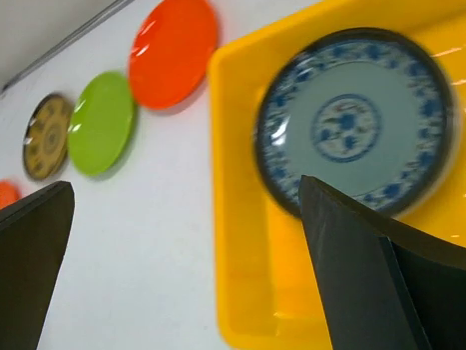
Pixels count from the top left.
### How far must I push the gripper forward so the fingertips line up with the orange plate @ (176, 39)?
(A) 324 millimeters
(B) 1290 millimeters
(C) 814 millimeters
(D) 514 millimeters
A

### For alignment with the orange plate @ (176, 39), what lateral step should the arm take?
(A) right 22 millimeters
(B) left 22 millimeters
B

